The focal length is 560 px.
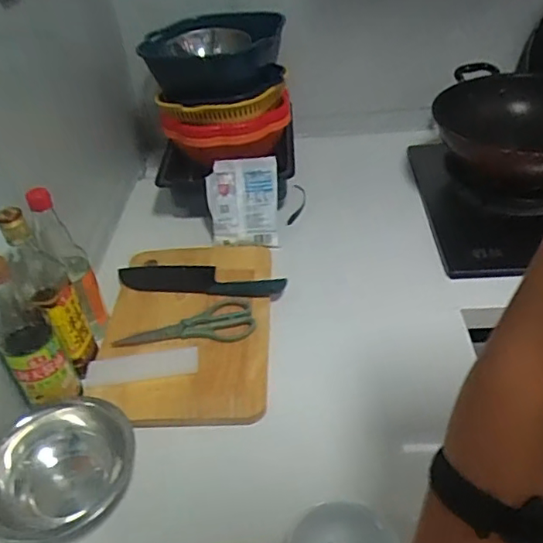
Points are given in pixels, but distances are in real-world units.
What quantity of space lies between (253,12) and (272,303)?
27.21 inches

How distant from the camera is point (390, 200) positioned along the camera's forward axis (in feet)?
3.57

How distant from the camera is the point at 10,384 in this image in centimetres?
68.5

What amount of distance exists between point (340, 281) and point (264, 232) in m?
0.17

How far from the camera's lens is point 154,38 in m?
1.12

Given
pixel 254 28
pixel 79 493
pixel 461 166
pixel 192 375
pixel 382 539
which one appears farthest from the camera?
pixel 254 28

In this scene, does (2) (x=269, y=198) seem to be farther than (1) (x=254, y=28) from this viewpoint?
No

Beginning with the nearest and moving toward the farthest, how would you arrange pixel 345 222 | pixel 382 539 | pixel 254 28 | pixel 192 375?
pixel 382 539 < pixel 192 375 < pixel 345 222 < pixel 254 28

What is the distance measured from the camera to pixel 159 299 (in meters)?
0.88

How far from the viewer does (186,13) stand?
1.26 meters

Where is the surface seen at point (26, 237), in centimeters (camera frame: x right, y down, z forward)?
(-28.6, -4.0, 65.7)

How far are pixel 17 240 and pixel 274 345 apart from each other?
0.36 m

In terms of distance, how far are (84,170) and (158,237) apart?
0.630 feet

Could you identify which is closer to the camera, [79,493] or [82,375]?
[79,493]

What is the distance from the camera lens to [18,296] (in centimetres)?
64.1

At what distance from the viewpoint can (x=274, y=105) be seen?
106.6 centimetres

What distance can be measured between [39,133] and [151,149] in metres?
0.35

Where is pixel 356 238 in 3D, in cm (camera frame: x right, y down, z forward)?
(15.1, -5.9, 100.2)

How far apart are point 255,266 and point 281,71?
46.0 centimetres

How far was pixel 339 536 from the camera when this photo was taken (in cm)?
55.0

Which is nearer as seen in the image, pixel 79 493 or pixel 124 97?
pixel 79 493

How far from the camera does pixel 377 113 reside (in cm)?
137.8

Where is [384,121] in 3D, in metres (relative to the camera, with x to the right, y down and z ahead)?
(0.275, -0.367, 1.372)
